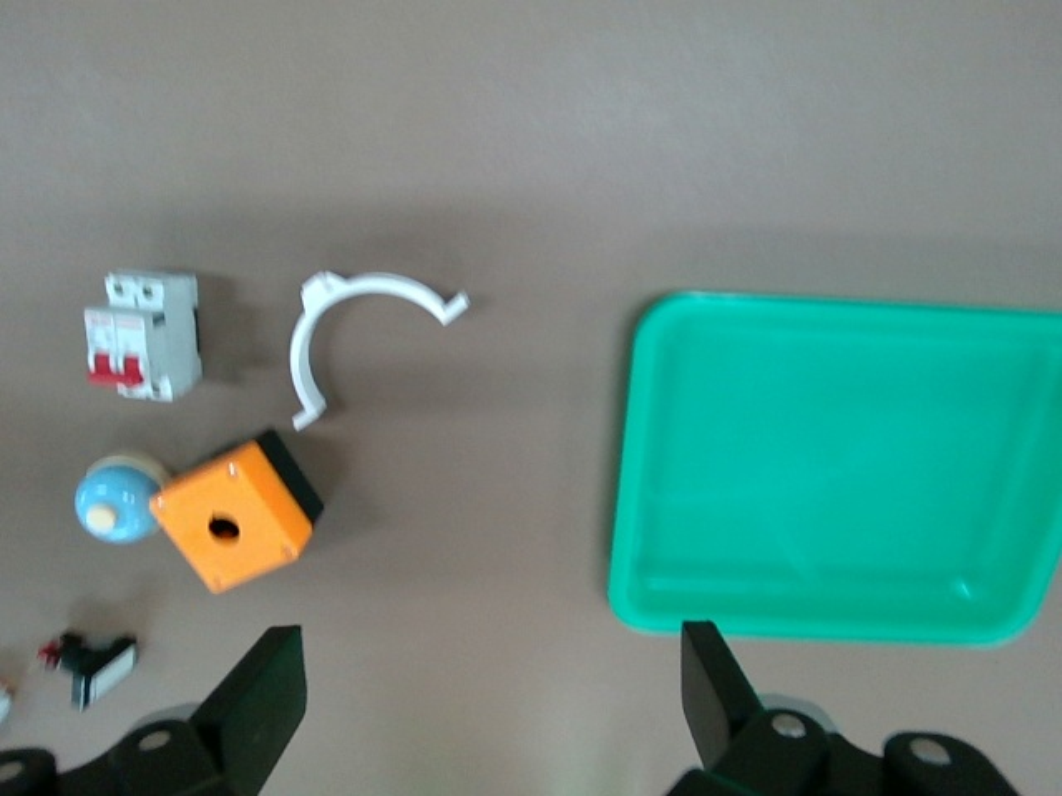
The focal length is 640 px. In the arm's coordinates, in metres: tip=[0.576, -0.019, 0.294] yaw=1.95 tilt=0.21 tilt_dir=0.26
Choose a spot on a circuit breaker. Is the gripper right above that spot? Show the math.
Circuit breaker: pixel (143, 335)
Where the gripper would land: (525, 348)
Offset right in the picture ≈ -0.229 m
Offset up in the picture ≈ 0.026 m
Picture right, in the arm's axes = (cos(yaw), sin(yaw)) = (cos(1.95), sin(1.95)) = (-0.370, 0.929)
Picture up, in the arm's axes = (-sin(yaw), cos(yaw)) = (-0.929, -0.370)
Move = offset right × picture right + offset up × picture up = -0.229 × (-0.370, 0.929) + 0.026 × (-0.929, -0.370) = (0.061, -0.222) m
New position = tip + move = (0.576, -0.019) + (0.061, -0.222) = (0.637, -0.241) m
Distance to move = √(0.061² + (-0.222)²) = 0.230 m
Lined up (within 0.02 m)? 0.230 ≥ 0.02, so no
